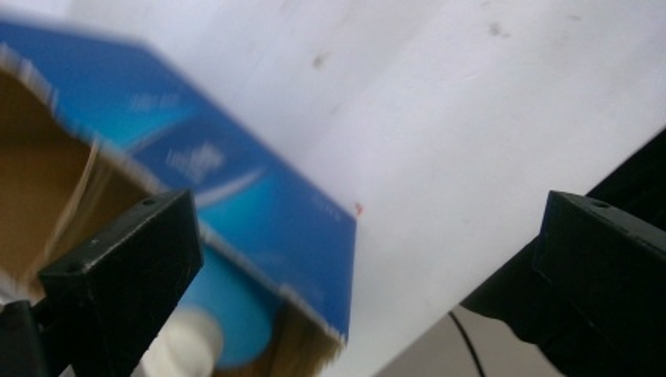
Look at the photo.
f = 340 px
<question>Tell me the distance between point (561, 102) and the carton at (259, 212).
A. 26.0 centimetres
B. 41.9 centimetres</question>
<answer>A</answer>
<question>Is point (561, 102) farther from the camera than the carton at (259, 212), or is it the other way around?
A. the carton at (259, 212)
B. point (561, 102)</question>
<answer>B</answer>
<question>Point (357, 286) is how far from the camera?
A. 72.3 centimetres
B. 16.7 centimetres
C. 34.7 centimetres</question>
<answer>C</answer>
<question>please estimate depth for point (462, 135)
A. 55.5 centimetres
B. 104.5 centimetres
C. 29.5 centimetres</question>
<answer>C</answer>
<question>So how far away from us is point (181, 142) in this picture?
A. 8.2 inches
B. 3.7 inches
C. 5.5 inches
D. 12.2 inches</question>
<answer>A</answer>
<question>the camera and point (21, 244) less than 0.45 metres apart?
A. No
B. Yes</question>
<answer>B</answer>
